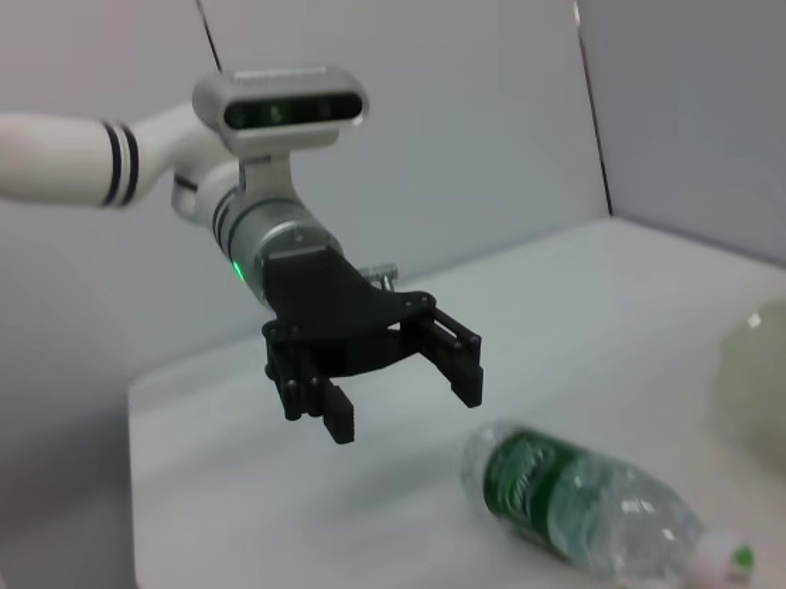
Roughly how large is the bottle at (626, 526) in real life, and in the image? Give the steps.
Real size ~ 18.4 cm
Edges: (464, 450), (746, 583)
Size in pixels = sqrt((746 - 464)**2 + (583 - 450)**2) = 312 px
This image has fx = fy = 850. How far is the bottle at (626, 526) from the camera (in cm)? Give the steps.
Depth = focal length * real size / size in pixels = 850 * 18.4 / 312 = 50.1 cm
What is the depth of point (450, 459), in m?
0.623
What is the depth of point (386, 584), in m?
0.511
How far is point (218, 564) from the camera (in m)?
0.571
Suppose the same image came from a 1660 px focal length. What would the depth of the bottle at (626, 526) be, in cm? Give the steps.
Depth = focal length * real size / size in pixels = 1660 * 18.4 / 312 = 97.9 cm
